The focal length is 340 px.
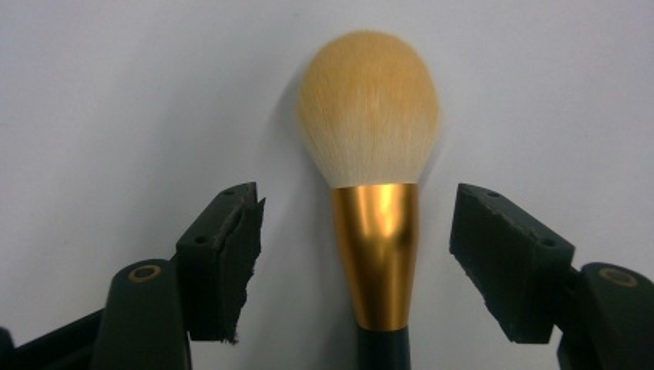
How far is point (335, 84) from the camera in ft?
0.33

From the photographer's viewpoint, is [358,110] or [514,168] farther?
[514,168]

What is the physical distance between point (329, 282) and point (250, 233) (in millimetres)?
49

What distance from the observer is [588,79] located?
133 millimetres

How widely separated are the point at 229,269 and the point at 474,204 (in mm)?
63

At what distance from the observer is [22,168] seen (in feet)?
0.43

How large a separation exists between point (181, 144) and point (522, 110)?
0.444 ft

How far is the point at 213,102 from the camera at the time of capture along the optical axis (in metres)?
0.13

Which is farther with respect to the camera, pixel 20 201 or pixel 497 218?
pixel 20 201

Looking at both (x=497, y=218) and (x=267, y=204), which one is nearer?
(x=497, y=218)

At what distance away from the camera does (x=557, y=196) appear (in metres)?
0.13

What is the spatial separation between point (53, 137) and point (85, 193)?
0.088 ft

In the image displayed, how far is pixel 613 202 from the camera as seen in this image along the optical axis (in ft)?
0.42

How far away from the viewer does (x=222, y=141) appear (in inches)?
5.19

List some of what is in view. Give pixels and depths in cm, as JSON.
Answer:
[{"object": "makeup brush", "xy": [369, 139], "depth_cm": 10.1}]

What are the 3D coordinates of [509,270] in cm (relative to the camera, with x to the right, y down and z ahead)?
(4.0, 1.9, 7.4)

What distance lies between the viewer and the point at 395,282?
107 millimetres

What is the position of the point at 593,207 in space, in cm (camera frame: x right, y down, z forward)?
(10.2, 0.9, 12.8)
